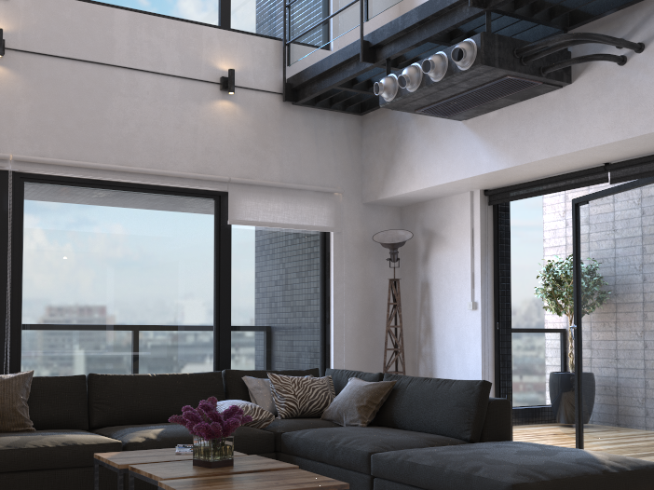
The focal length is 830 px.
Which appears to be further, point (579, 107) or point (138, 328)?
point (138, 328)

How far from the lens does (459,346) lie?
6457 millimetres

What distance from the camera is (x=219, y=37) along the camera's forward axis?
6438 millimetres

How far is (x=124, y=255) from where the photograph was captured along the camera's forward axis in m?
5.94

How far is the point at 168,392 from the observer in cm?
539

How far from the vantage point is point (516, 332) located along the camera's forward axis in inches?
366

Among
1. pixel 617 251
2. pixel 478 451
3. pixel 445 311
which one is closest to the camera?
pixel 478 451

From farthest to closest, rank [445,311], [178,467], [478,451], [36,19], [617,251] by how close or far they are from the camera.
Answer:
[445,311] > [617,251] > [36,19] > [478,451] > [178,467]

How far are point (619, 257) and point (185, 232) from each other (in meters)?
3.19

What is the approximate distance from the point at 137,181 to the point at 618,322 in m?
3.64

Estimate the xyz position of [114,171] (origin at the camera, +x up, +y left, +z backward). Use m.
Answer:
(0.52, 1.52, -5.87)

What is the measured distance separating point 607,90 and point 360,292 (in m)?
2.71

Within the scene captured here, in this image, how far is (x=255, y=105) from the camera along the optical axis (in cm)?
655

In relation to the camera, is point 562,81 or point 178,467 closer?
point 178,467

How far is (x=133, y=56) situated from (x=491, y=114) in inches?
102

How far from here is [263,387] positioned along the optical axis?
563 centimetres

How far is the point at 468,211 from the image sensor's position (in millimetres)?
6479

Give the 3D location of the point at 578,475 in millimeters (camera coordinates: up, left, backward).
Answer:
(-990, -1076, -3553)

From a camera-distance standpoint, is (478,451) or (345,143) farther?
(345,143)

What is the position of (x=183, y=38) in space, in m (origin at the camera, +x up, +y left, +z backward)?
(1.55, 1.08, -6.28)

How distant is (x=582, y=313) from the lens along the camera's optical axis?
6.55 m

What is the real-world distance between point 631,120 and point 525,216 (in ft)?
133

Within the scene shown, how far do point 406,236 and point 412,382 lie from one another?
1.90 meters
